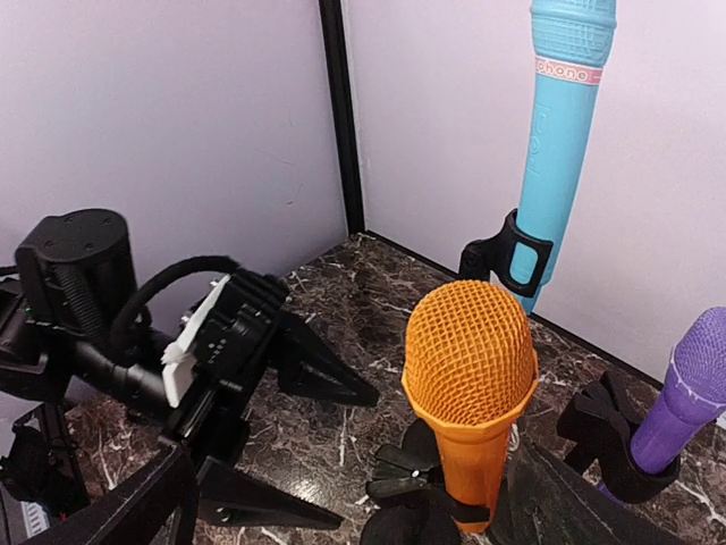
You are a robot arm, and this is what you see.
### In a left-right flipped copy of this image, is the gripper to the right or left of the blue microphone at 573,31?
right

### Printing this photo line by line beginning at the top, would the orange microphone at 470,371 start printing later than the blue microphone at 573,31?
yes

